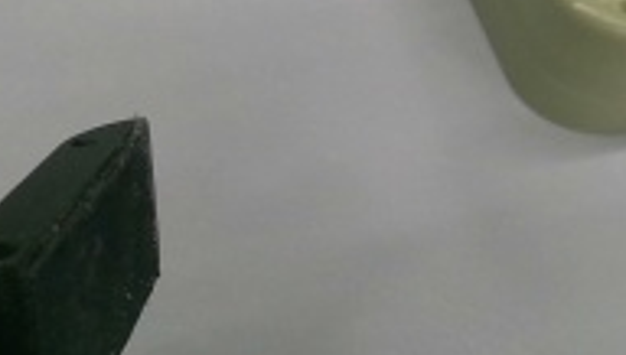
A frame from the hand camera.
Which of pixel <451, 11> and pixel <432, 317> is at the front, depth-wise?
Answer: pixel <432, 317>
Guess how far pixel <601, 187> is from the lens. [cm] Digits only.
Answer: 16.2
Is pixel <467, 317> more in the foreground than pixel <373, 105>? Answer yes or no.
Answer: yes
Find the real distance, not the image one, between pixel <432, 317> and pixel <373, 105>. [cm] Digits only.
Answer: 5.3
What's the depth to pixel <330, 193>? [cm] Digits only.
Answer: 15.8
